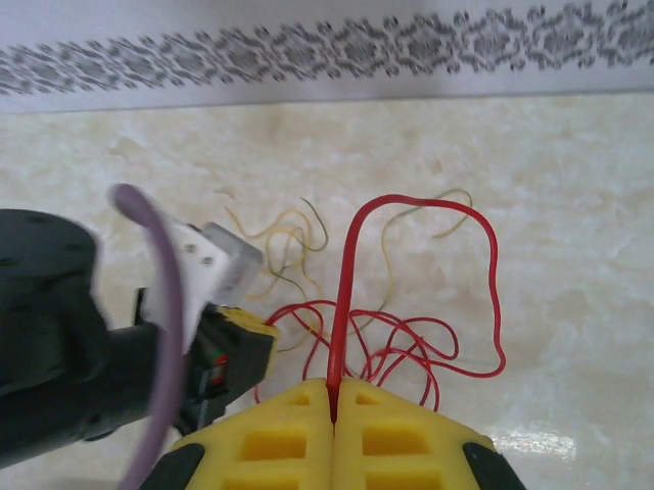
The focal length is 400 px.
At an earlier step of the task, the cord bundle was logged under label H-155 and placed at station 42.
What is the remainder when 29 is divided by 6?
The remainder is 5.
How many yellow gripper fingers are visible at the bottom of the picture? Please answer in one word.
Two
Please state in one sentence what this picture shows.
The picture shows a yellow gripper holding a red cord above a pale surface on which tangled cord and thin strands lie, with a dark mechanical device to the left.
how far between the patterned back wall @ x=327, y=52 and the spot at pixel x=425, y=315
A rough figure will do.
27 centimetres
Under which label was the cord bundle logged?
H-155
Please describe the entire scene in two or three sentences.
Yellow gripper fingers at the bottom of the view hold a red cord, the rest of which lies tangled on a pale, marbled surface. Thin yellowish strands lie near the cord, and a dark mechanical device with a light grey part is visible on the left. A white strip with a dark ornamental pattern runs across the top.
